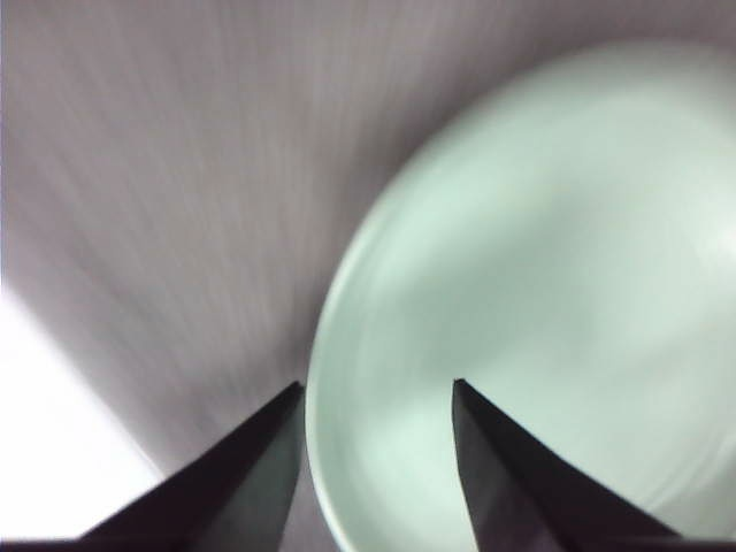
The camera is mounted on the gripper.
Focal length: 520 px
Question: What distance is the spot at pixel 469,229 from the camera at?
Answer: Approximately 166 mm.

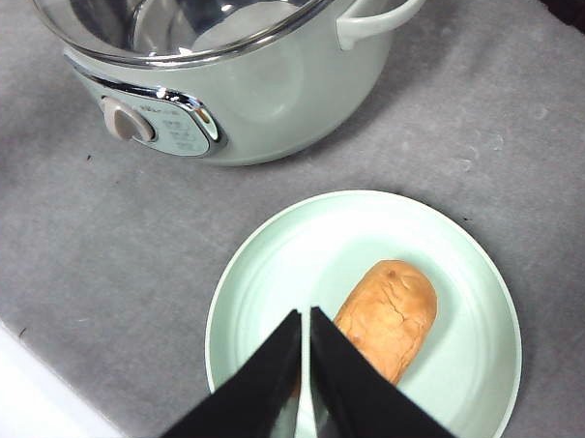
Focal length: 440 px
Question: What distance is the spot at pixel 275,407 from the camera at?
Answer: Approximately 77 mm.

